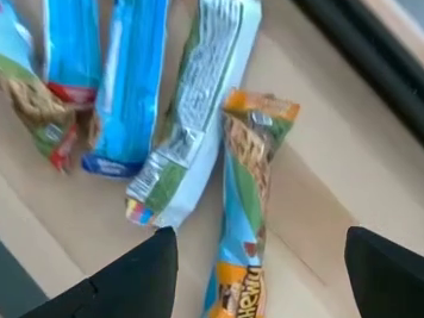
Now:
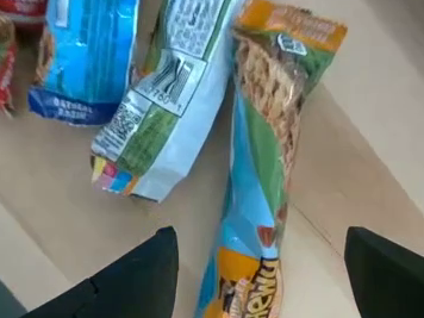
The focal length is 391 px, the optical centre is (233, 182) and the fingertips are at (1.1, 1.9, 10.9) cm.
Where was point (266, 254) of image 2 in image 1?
[251, 263]
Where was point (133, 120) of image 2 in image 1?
[156, 172]
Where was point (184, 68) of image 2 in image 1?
[190, 136]
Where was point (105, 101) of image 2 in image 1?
[134, 161]
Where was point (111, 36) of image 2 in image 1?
[140, 117]
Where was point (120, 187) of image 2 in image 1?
[146, 220]
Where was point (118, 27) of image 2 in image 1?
[144, 111]
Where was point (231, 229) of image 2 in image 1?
[226, 248]
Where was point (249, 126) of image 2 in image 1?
[235, 174]
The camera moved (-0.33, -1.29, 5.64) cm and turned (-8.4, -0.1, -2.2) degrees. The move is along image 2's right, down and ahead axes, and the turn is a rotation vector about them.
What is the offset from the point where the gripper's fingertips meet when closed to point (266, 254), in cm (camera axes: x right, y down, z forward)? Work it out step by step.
Match in image 1: (251, 263)
Lens distortion: small
With the camera's turn undone = (251, 263) rotated by (8.4, 0.1, 2.2) degrees = (249, 205)
Shift in y = 205 - 254 = -49 px
Pixels from centre = 205 - 182 = 23 px
Depth = (focal length * move down - pixels from centre * move ahead) / shift = (391 * (-1.29) - 23 * 5.64) / (-49) = (-504.39 - 129.72) / (-49) = -634.11 / (-49) = 12.9 cm
Right of the camera = (x - centre x) * depth / focal length = (266 - 233) * 12.9 / 391 = 1.1 cm
Down from the camera = (y - centre y) * depth / focal length = (254 - 182) * 12.9 / 391 = 2.4 cm
From the fingertips = (right, down, depth) - fingertips = (1.1, 2.4, 12.9) - (1.1, 1.9, 10.9) = (0.0, 0.5, 2.0) cm
Between the fingers? no
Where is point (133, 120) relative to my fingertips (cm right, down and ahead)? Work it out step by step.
Match in image 1: (156, 172)
Lens distortion: small
With the camera's turn undone = (156, 172) rotated by (8.4, 0.1, 2.2) degrees = (157, 111)
Shift in x = 157 - 133 = 24 px
Pixels from centre = 157 - 233 = -76 px
Depth = (focal length * move right - pixels from centre * move ahead) / shift = (391 * (-0.33) - (-76) * 5.64) / 24 = (-129.03 - (-428.64)) / 24 = 299.61 / 24 = 12.5 cm
Right of the camera = (x - centre x) * depth / focal length = (133 - 233) * 12.5 / 391 = -3.2 cm
Down from the camera = (y - centre y) * depth / focal length = (120 - 182) * 12.5 / 391 = -2.0 cm
From the fingertips = (right, down, depth) - fingertips = (-3.2, -2.0, 12.5) - (1.1, 1.9, 10.9) = (-4.3, -3.9, 1.6) cm
Between the fingers? no
